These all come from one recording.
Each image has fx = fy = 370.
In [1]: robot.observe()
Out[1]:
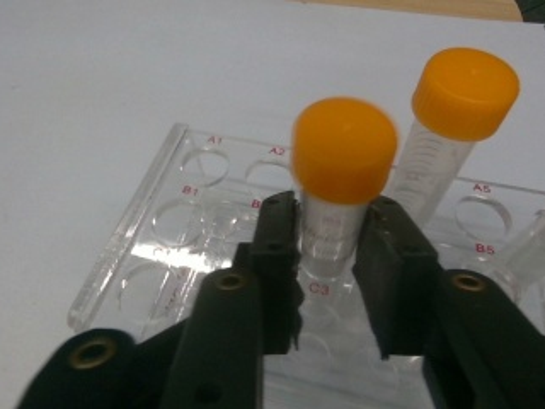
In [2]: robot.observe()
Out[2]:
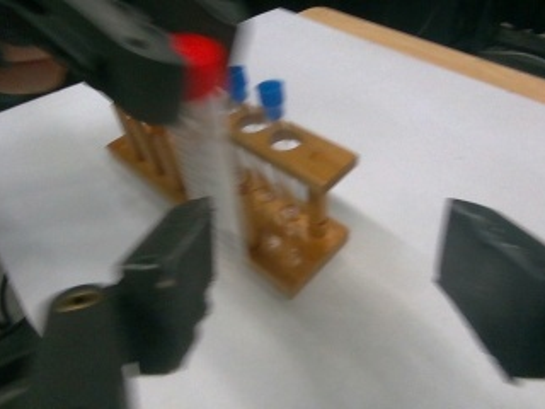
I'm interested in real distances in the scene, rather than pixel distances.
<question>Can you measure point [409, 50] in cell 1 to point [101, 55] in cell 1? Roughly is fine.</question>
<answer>24 centimeters.</answer>
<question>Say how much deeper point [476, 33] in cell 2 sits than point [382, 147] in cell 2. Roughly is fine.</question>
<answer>111 centimeters.</answer>
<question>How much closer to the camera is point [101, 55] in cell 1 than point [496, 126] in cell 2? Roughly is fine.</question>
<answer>8 centimeters.</answer>
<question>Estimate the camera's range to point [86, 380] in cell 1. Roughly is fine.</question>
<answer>5 centimeters.</answer>
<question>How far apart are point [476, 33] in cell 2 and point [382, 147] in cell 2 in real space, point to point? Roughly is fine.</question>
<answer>147 centimeters.</answer>
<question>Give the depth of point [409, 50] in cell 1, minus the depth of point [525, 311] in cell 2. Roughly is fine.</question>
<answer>21 centimeters.</answer>
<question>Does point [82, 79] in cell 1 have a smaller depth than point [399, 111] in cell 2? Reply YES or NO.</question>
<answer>YES.</answer>
